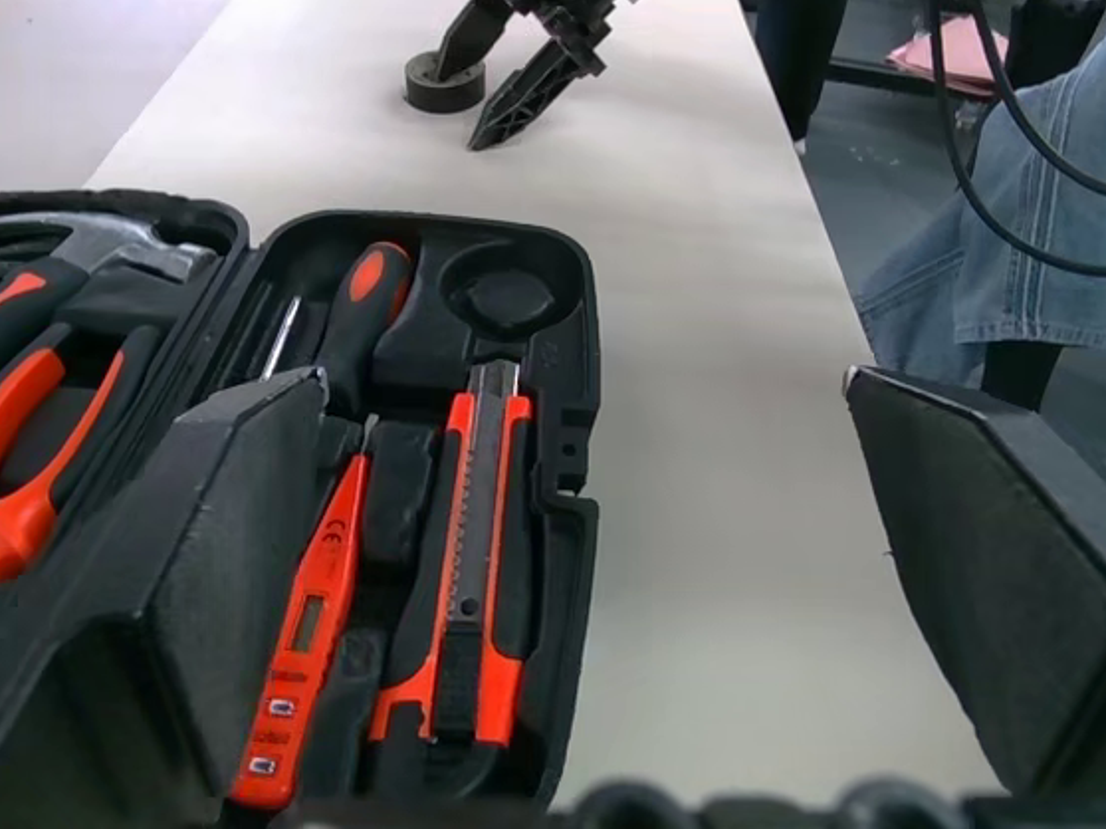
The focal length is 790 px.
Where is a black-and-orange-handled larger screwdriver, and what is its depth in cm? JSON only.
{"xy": [460, 641], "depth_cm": 21.5}
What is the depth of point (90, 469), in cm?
24.0
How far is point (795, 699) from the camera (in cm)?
22.6
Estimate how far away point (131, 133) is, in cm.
41.4
